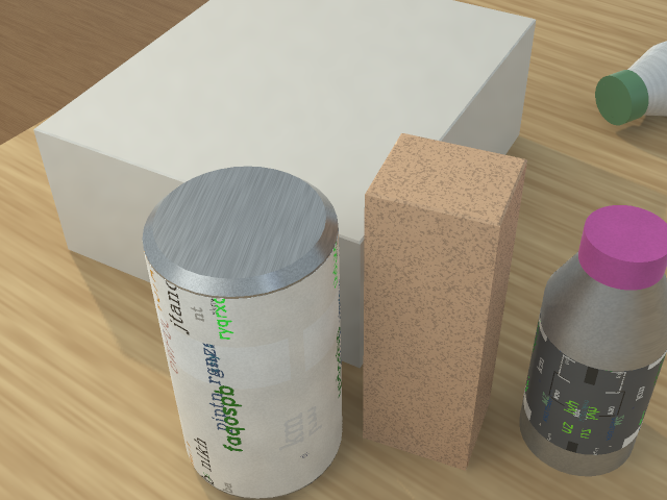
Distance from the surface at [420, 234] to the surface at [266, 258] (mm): 51
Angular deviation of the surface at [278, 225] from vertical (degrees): 90
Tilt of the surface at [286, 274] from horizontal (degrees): 45
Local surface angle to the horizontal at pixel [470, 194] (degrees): 0
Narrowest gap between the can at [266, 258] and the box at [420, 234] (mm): 9
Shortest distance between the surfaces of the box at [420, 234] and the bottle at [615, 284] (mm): 14
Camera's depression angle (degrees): 42
